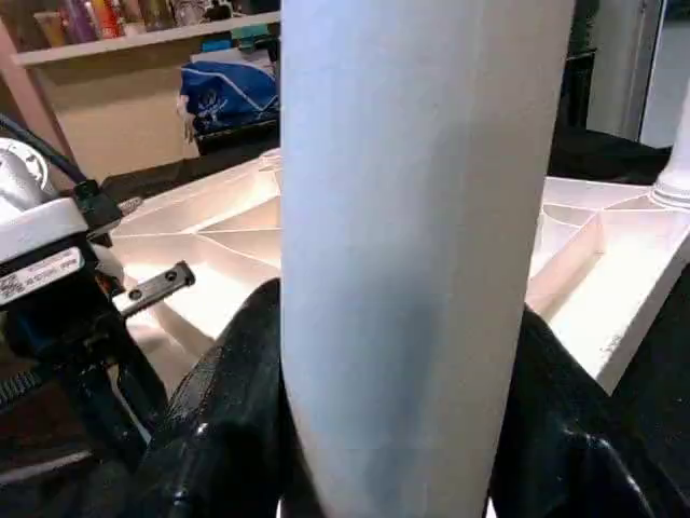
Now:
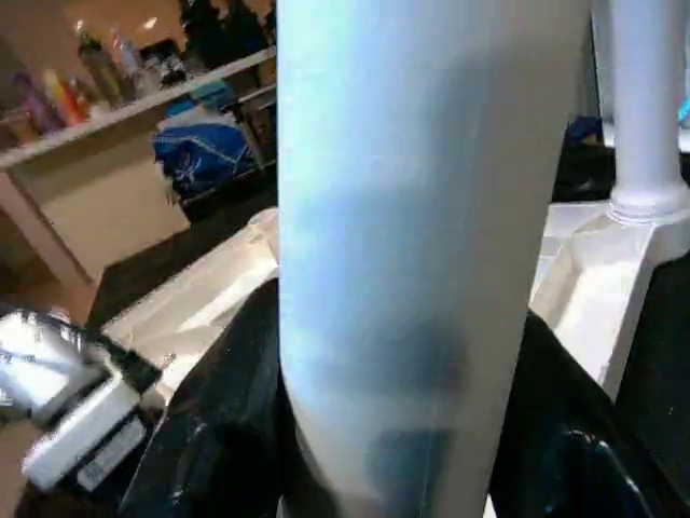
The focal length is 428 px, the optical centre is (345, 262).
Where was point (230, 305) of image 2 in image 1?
[224, 219]
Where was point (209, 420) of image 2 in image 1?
on the gripper
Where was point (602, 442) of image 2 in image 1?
on the gripper
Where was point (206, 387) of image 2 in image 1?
on the gripper
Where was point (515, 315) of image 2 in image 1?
on the gripper
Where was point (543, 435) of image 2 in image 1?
on the gripper
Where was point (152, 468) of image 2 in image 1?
on the gripper
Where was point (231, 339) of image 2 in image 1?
on the gripper
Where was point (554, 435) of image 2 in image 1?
on the gripper
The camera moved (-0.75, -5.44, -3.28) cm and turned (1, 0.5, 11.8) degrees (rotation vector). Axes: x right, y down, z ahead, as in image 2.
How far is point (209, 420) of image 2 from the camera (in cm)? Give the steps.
Match in image 1: it moves with the camera, so can't triangulate
Depth ≈ 6.1 cm
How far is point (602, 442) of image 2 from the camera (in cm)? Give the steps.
Match in image 1: it moves with the camera, so can't triangulate
Depth ≈ 5.9 cm
